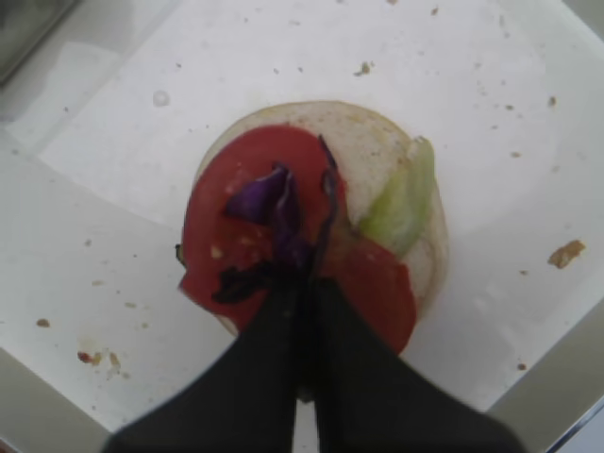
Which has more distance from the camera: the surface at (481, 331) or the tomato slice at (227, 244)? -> Checking the tomato slice at (227, 244) against the surface at (481, 331), the farther from the camera turns out to be the surface at (481, 331).
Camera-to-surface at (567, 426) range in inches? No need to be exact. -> The surface at (567, 426) appears at a camera distance of 6 in.
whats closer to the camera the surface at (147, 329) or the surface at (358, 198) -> Between the surface at (147, 329) and the surface at (358, 198), the one that comes first in depth is the surface at (358, 198).
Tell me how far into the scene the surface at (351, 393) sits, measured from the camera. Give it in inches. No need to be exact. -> Along the camera's viewing axis, the surface at (351, 393) is 3 in out.
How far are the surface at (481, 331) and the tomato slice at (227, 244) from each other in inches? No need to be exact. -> A straight line from the surface at (481, 331) to the tomato slice at (227, 244) would be 4 in long.
